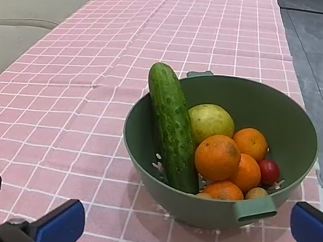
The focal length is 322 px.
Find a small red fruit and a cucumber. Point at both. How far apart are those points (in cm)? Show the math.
Small red fruit: pixel (269, 171), depth ≈ 34.1 cm
Cucumber: pixel (172, 126), depth ≈ 32.4 cm
Offset in the image plane ≈ 11.5 cm
Depth offset = 34.1 − 32.4 = 1.7 cm
Straight-line distance = √(offset in the image plane² + depth offset²) = √(11.5² + 1.7²) = 11.6 cm
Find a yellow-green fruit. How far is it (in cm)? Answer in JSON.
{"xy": [213, 119], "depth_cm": 35.4}
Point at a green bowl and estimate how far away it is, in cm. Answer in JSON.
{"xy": [296, 139], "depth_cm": 34.0}
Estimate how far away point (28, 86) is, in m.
0.53
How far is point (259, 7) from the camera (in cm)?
86.9
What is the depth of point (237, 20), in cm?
77.2
